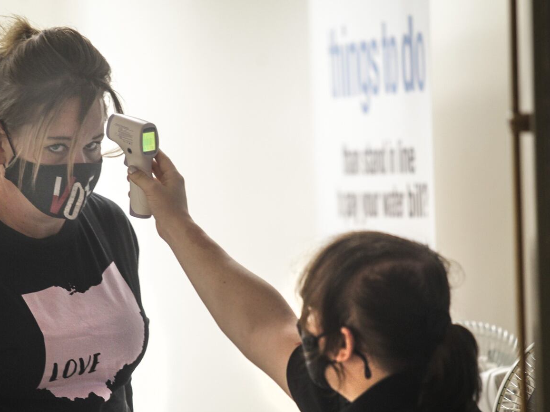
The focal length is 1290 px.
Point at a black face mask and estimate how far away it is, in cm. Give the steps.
Position in the image: (54, 183)
Edge pixels: (5, 168), (87, 196)
Size in pixels = √((87 - 5)² + (196 - 168)²) = 87 px
True size ≈ 11.1 cm
Distance from the camera = focal length · true size / size in pixels = 1290 · 11.1 / 87 = 164.6 cm
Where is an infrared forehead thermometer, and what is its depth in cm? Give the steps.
Position in the image: (135, 153)
Edge pixels: (130, 116), (145, 217)
Size in pixels = √((145 - 130)² + (217 - 116)²) = 102 px
True size ≈ 13.5 cm
Distance from the camera = focal length · true size / size in pixels = 1290 · 13.5 / 102 = 170.7 cm
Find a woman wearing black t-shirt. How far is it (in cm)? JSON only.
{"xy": [354, 359], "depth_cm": 143.2}
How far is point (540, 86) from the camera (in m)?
1.166
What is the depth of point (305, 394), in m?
1.577
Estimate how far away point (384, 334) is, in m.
1.409
